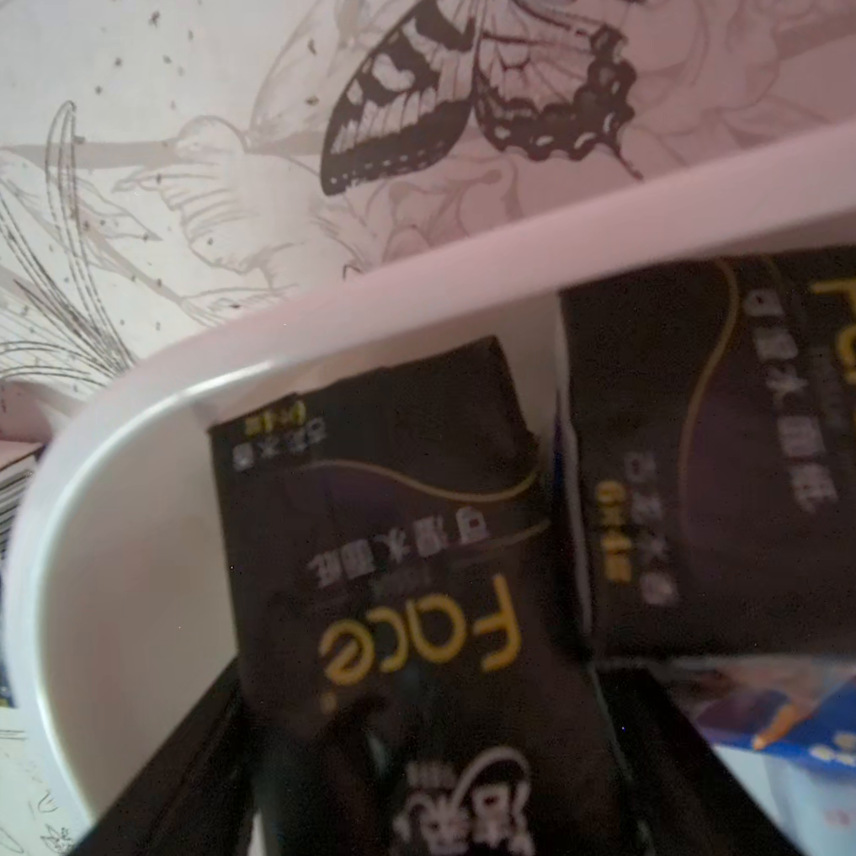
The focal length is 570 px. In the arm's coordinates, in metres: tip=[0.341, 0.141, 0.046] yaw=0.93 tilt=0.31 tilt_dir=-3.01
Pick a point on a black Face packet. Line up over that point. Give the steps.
Black Face packet: at (431, 729)
Where the gripper would land: (469, 553)
Gap right in the image ~ 0.005 m (as if seen from straight overhead; perspective puts the point's pixel left of the landing spot)
Gap up in the image ~ 0.016 m (as if seen from straight overhead; perspective puts the point's pixel below the landing spot)
Image right, in the arm's axes = (cos(yaw), sin(yaw)) = (cos(0.93), sin(0.93)) = (0.598, 0.802)
Image up, in the arm's axes = (-sin(yaw), cos(yaw)) = (-0.802, 0.598)
Move = gap right * image right + gap up * image up = 0.005 * (0.598, 0.802) + 0.016 * (-0.802, 0.598) = (-0.010, 0.014) m
Goal = tip + move = (0.341, 0.141) + (-0.010, 0.014) = (0.331, 0.155) m
Length of the move = sqrt((-0.010)**2 + 0.014**2) = 0.017 m
Lined up before moving (within 0.02 m)? 0.017 < 0.02, so yes
